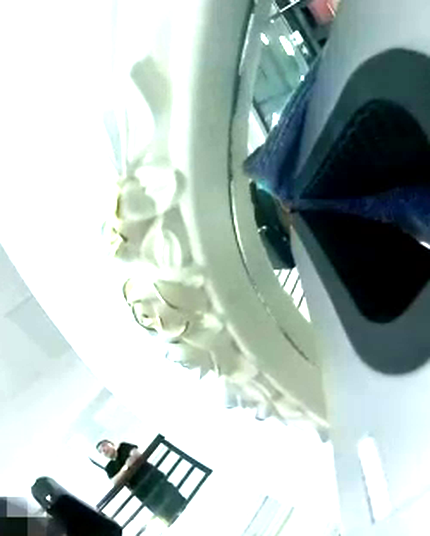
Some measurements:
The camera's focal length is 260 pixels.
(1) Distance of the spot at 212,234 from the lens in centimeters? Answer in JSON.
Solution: {"result_cm": 13.6}
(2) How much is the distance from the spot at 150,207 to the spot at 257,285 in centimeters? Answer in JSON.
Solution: {"result_cm": 9.3}
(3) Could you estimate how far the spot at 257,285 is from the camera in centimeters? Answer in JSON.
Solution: {"result_cm": 17.6}
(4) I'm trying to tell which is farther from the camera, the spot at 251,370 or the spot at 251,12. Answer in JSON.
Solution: {"result": "spot at 251,370"}
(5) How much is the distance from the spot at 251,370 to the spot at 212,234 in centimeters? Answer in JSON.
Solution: {"result_cm": 10.8}
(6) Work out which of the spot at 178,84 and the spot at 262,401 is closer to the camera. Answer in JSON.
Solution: {"result": "spot at 178,84"}
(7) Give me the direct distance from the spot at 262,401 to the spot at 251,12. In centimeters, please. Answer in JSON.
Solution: {"result_cm": 24.0}
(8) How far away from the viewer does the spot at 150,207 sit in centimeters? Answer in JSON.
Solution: {"result_cm": 11.4}
